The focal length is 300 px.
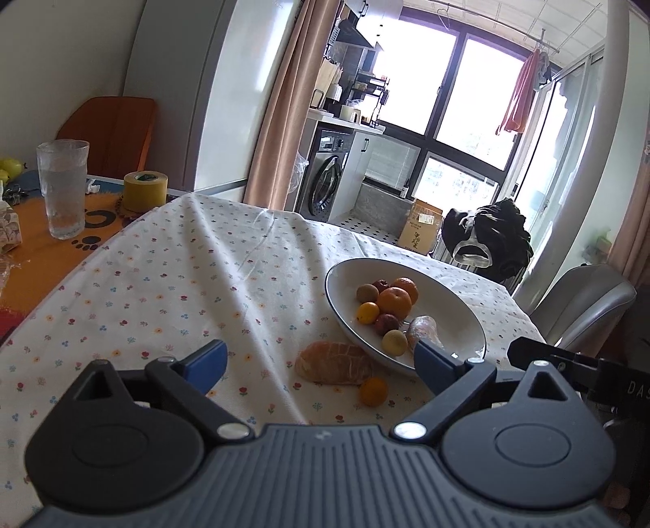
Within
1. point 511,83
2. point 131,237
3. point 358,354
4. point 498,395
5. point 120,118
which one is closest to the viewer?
point 498,395

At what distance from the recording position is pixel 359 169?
2492 millimetres

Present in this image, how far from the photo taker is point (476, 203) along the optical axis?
2522 millimetres

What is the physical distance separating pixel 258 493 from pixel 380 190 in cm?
285.6

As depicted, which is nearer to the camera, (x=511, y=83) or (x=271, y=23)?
(x=271, y=23)

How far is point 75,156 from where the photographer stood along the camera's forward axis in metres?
0.265

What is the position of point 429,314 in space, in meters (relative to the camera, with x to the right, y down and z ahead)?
(0.142, 0.058, 0.377)

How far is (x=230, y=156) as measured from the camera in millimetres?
1019

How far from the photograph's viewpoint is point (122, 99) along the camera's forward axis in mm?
797

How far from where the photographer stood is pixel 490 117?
2.114m

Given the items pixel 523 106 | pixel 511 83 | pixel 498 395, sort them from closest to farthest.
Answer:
1. pixel 498 395
2. pixel 523 106
3. pixel 511 83

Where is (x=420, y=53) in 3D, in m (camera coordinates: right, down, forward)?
(0.929, -2.039, 2.188)

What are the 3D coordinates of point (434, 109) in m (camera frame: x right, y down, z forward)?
(1.027, -1.479, 2.343)

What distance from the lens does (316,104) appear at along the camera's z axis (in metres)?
1.577

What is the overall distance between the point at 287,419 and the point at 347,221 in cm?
259.8

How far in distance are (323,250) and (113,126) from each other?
0.943 meters

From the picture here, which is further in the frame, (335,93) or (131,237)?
(335,93)

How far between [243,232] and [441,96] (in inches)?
104.28

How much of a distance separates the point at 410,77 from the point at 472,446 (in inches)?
120.47

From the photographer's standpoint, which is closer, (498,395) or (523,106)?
(498,395)

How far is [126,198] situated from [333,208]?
201.0 centimetres

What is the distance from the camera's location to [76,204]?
11.66 inches

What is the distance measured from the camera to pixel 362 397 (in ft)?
0.781
